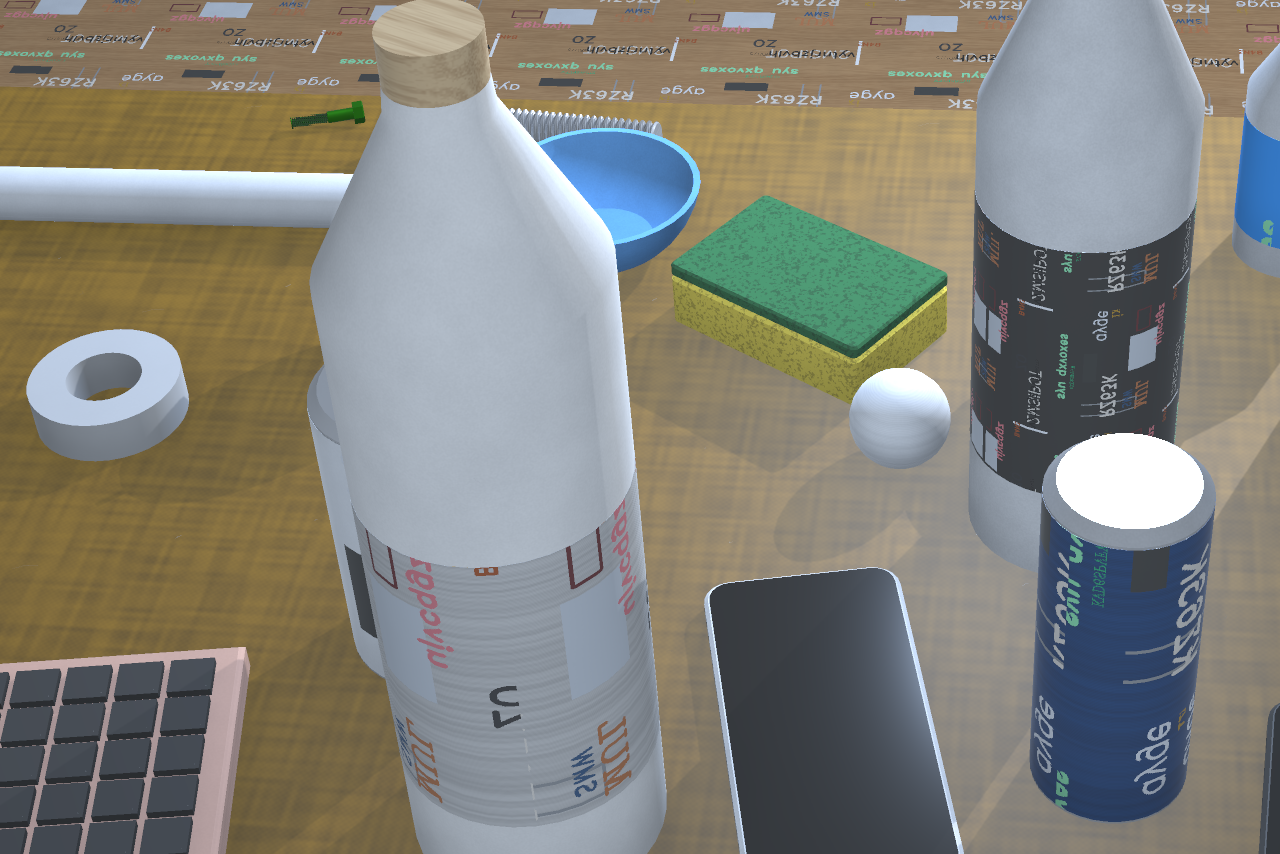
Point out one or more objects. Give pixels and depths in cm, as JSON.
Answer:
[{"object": "can", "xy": [1118, 625], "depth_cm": 76.3}]

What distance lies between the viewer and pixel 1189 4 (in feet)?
9.23

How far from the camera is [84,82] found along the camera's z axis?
9.359 feet

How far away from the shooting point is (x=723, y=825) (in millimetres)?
839

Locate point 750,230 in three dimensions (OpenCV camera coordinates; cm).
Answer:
(4.7, -8.4, 105.1)

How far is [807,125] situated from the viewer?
3.829ft

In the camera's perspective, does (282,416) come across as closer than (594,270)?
No

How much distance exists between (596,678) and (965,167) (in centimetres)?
44.9

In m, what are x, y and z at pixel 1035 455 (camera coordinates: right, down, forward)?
(0.143, 0.010, 0.887)

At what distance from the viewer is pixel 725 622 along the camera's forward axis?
35.53 inches

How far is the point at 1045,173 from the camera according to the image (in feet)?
2.65

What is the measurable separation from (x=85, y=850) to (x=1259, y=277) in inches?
21.50

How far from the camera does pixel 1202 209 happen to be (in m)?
1.09

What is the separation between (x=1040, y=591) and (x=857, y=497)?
184mm

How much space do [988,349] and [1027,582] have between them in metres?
0.10

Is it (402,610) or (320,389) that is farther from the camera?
(320,389)

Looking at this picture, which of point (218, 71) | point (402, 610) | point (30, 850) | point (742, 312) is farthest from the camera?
point (218, 71)

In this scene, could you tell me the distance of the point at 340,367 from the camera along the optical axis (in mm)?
692
